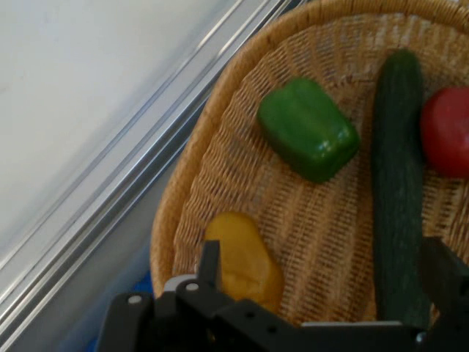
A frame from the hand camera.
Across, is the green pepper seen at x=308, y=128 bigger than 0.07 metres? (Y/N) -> Y
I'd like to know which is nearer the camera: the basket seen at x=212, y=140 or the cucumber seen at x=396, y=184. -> the cucumber
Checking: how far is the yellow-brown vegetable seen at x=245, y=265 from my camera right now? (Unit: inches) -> roughly 13.0 inches
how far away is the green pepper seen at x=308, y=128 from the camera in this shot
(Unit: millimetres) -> roughly 361 millimetres
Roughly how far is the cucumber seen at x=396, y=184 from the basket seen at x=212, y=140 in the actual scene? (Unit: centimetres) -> roughly 15.7 centimetres
